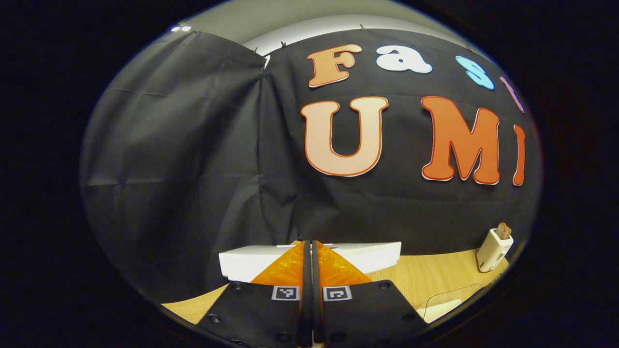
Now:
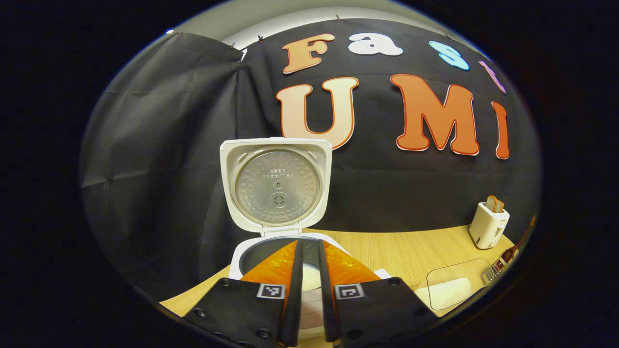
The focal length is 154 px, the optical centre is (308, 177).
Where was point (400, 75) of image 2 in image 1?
[431, 97]
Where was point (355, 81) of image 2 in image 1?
[384, 102]
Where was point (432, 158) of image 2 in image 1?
[455, 188]
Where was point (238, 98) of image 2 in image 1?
[261, 109]
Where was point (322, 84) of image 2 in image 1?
[350, 102]
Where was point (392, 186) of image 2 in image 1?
[412, 214]
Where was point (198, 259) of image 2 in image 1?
[207, 266]
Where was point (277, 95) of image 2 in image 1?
[302, 111]
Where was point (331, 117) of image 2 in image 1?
[357, 139]
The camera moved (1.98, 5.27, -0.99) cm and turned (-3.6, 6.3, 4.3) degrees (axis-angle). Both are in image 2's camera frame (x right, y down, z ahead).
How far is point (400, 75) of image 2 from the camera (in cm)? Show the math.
In image 1: (431, 97)
Lens distortion: too large to triangulate
Depth ≈ 33.1 cm
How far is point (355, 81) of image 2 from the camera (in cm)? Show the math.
In image 1: (384, 102)
Lens distortion: too large to triangulate
Depth ≈ 40.9 cm
